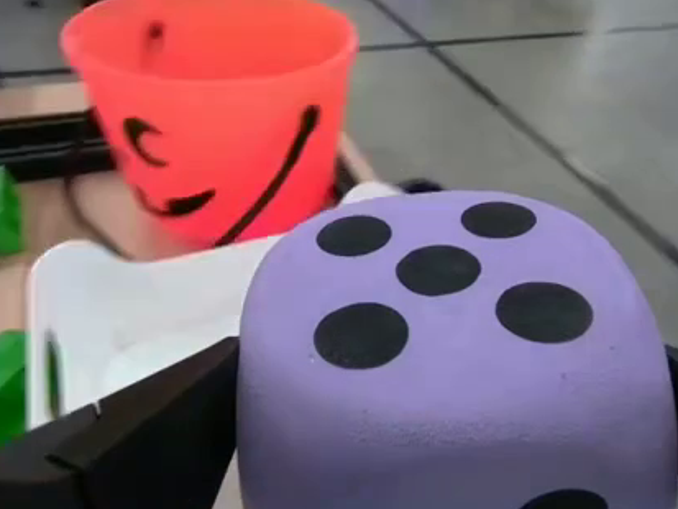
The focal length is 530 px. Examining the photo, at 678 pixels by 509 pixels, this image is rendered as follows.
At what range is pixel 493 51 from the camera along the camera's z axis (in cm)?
297.8

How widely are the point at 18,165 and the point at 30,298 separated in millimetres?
242

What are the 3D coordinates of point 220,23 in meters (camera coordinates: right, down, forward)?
(-0.088, -0.176, 0.426)

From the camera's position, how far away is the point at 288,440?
0.080 metres

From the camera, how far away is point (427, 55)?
9.513ft

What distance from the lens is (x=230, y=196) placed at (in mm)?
350

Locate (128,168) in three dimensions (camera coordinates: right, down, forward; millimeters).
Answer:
(-132, -54, 358)

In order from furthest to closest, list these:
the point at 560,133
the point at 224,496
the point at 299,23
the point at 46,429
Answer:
1. the point at 560,133
2. the point at 299,23
3. the point at 224,496
4. the point at 46,429

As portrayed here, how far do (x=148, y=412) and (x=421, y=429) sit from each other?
0.038m

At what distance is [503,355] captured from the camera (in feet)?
0.259

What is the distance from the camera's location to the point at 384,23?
3223 millimetres

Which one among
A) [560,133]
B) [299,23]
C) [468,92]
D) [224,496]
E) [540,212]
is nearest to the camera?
[540,212]

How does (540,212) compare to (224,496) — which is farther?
(224,496)

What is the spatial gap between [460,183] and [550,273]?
1.971 m

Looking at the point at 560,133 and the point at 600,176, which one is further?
the point at 560,133

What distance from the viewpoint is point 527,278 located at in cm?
9.0

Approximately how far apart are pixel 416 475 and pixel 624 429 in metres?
0.032

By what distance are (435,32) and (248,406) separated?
340.4 centimetres

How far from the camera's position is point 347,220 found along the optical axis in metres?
0.110

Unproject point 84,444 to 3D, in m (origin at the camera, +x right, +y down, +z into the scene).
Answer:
(-0.030, 0.023, 0.067)

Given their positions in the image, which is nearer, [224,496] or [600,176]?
[224,496]

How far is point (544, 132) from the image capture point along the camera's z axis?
2.306 metres

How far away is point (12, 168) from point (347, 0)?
3.437 metres
